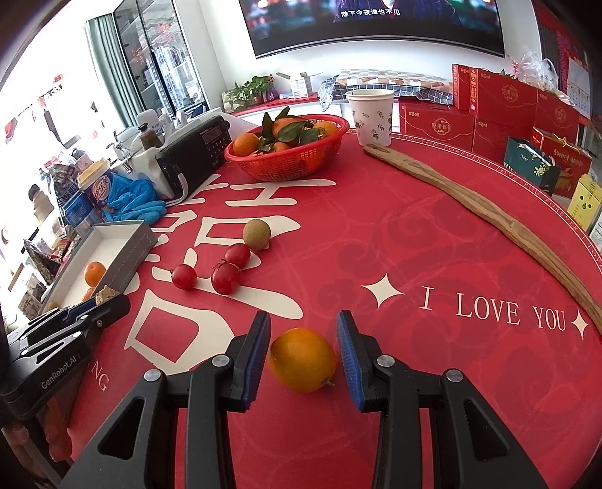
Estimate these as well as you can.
How far away does the long wooden stick at [485, 218] sit from the point where this was shot, in centimetres? A rough figure will do. 17 centimetres
the camera and the orange at [303, 359] less than 5 centimetres apart? Write 1 for yes and 0 for no. 0
What's the camera depth reading for the point at [128, 342], in centimetres? A rough figure will do. 16 centimetres
What depth would a depth sensor at the camera report for the point at [283, 81], in centimetres? A rough figure will do. 143 centimetres
What depth would a depth sensor at the camera report for the point at [231, 153], in centimetres? A rough figure will do. 28 centimetres
Depth to the point at [396, 303], please. Answer in centimetres. A rough figure will do. 14 centimetres
Which is the closer of the two, the point at [250, 108] or the point at [218, 318]? the point at [218, 318]
What is the distance between the camera and the point at [147, 97], in centimetres? A rough figure will do. 163 centimetres
